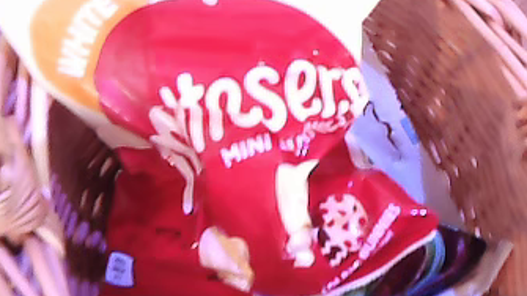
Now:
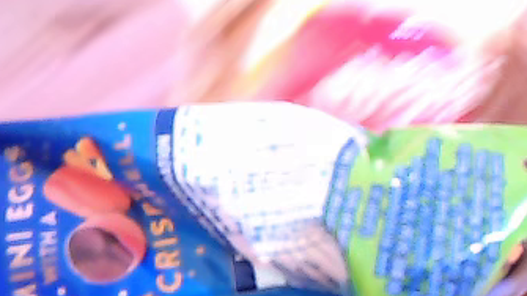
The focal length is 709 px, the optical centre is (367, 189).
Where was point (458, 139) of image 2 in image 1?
moved
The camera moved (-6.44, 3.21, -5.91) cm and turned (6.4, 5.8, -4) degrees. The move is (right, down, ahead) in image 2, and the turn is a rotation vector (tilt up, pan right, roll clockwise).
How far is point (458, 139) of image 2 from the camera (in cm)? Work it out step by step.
Match in image 1: it moved, so can't triangulate
Depth by eye ≈ 10.7 cm
